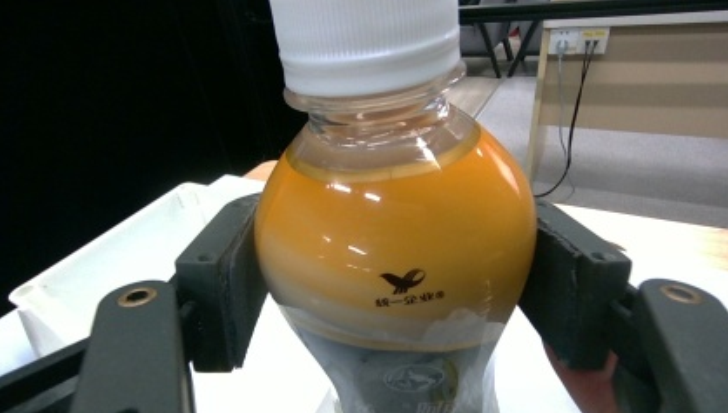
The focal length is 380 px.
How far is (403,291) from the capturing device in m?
0.066

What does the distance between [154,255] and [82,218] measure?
32.88 inches

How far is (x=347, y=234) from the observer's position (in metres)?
0.066

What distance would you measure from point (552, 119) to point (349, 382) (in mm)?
1543

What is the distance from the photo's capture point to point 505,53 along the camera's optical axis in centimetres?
333.9

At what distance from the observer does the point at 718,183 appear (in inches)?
61.04

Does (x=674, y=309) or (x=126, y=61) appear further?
(x=126, y=61)

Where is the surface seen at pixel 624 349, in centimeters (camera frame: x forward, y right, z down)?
(6.7, 4.7, 2.6)

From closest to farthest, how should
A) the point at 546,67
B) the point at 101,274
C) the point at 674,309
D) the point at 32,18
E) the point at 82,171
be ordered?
the point at 674,309 → the point at 101,274 → the point at 32,18 → the point at 82,171 → the point at 546,67

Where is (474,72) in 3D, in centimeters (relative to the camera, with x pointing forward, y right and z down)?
(323.1, 94.7, -114.8)

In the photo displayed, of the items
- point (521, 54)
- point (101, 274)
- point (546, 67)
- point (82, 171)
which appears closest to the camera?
point (101, 274)

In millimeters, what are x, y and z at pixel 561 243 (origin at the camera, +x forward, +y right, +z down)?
(77, 40, 7)

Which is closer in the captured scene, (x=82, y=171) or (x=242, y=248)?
(x=242, y=248)

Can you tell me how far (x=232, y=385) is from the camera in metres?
0.306

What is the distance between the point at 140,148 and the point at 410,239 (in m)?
1.307

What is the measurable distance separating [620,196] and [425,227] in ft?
6.092

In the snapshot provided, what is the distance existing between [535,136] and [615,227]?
1.185 meters

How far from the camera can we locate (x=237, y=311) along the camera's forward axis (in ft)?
0.248

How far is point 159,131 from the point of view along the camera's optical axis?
3.951 feet

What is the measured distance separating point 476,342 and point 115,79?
4.179 feet

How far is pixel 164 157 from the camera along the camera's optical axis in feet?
4.057

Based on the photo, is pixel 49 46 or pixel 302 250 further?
pixel 49 46

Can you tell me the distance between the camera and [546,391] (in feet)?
0.888
